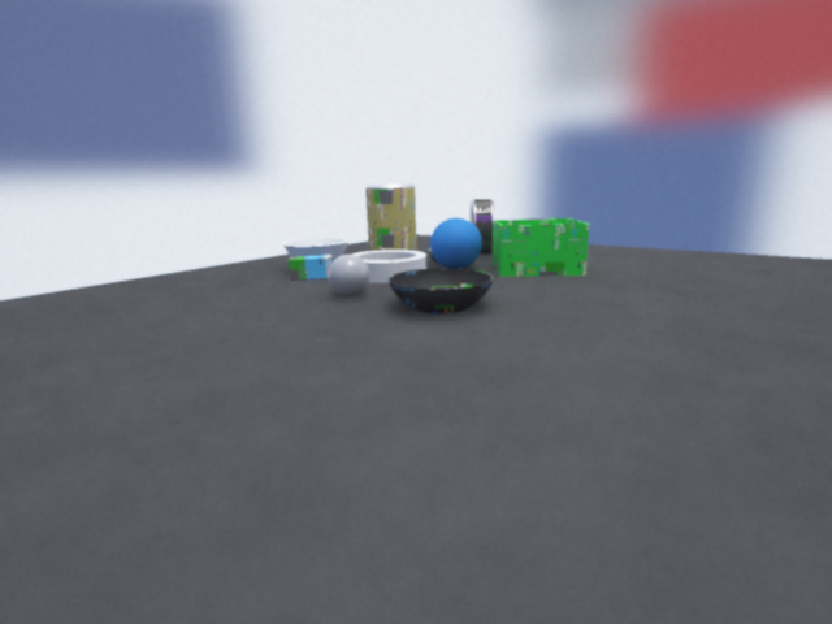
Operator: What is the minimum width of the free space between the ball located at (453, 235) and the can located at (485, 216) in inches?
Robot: approx. 2.4 inches
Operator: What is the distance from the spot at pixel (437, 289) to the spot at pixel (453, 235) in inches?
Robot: approx. 8.1 inches
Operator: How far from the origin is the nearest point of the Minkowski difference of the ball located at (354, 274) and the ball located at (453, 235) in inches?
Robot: approx. 5.0 inches
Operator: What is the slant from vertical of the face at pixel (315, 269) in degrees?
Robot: approx. 0 deg
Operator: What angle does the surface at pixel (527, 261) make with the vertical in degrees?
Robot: approx. 0 deg
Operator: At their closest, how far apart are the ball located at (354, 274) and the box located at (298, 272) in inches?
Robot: approx. 3.2 inches
